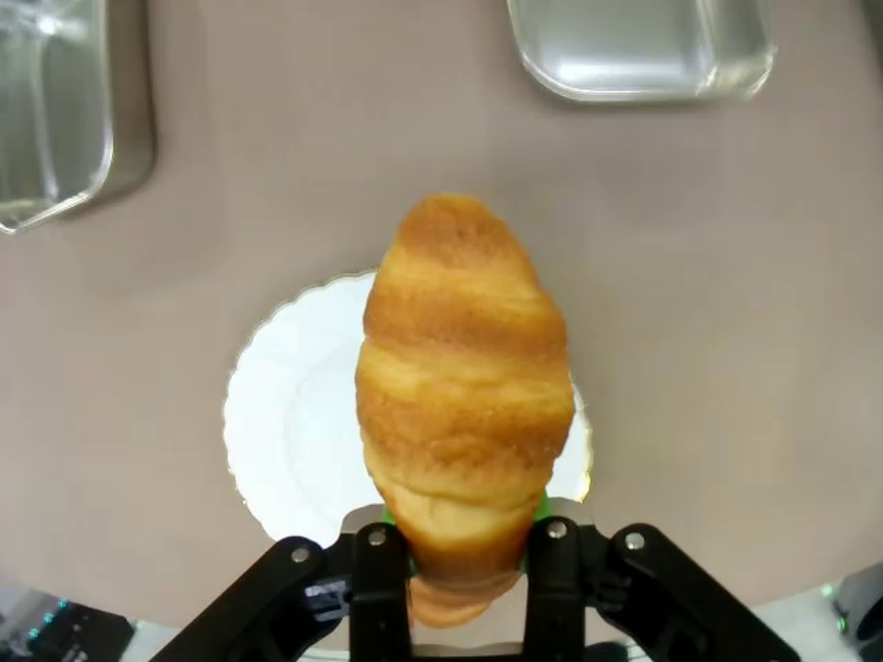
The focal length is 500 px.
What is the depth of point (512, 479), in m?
0.101
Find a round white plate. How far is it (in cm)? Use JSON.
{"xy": [293, 442], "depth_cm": 29.3}
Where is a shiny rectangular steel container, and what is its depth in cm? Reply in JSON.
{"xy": [593, 51], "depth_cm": 22.4}
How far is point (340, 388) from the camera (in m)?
0.281
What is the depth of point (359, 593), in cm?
8.6
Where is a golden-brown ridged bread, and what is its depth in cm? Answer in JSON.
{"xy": [464, 392], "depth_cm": 9.9}
